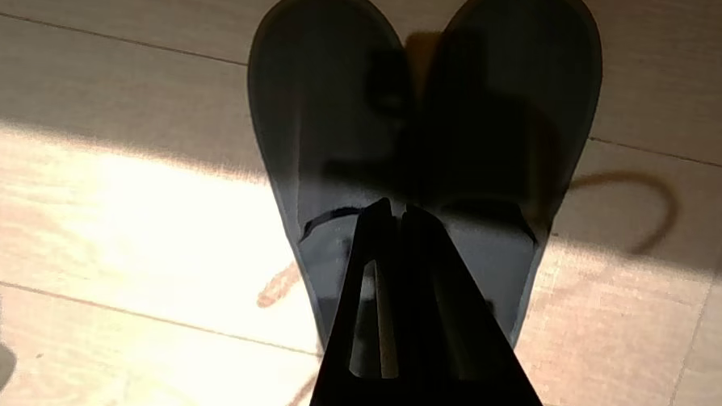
The z-distance from the camera to pixel 372,61 is 33 centimeters.
Taking depth into account, pixel 247,253 and pixel 689,56 are 33 centimeters apart.
Along the camera's viewing axis, pixel 247,253 is 38 centimeters out.
Pixel 682,39 is at a depth of 35 centimeters.
From pixel 6,207 to pixel 682,39 it is 49 centimeters.
The camera sees pixel 221,399 at a depth of 39 centimeters.
